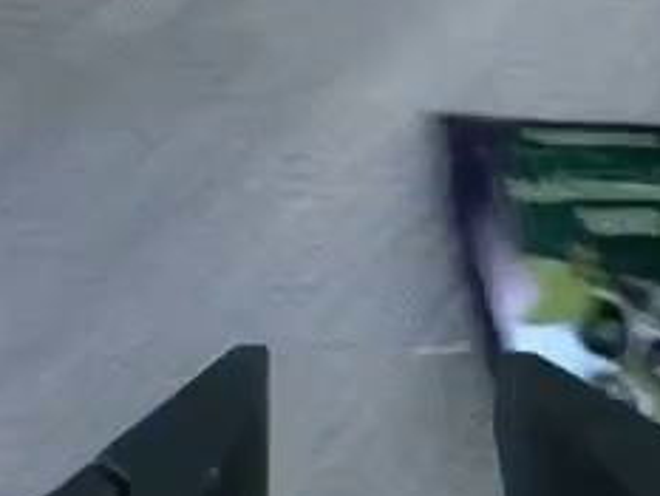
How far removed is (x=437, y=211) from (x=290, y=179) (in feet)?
0.078

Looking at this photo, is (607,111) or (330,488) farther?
(607,111)

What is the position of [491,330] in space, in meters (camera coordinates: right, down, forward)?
(0.025, 0.012, 0.140)

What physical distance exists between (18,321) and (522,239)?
7.5 cm

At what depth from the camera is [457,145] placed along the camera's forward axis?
0.146 metres

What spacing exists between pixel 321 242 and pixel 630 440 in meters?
0.064

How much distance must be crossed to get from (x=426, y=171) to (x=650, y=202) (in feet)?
0.126

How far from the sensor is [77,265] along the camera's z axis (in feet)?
0.414

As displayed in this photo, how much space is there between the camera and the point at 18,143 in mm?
127

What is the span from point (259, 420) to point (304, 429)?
0.045 meters

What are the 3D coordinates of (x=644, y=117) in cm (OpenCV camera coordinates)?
(5.4, -2.2, 15.7)

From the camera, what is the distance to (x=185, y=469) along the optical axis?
0.073m

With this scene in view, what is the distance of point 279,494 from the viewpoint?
0.129 meters

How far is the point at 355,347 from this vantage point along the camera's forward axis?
136 mm

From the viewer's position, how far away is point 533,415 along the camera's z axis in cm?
9.3

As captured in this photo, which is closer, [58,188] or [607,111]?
[58,188]

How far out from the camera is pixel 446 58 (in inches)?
5.81

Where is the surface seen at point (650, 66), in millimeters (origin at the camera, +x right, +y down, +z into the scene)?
(55, -31, 159)

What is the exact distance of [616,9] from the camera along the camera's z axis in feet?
0.520

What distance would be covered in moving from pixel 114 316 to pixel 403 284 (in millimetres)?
43

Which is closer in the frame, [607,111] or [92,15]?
[92,15]
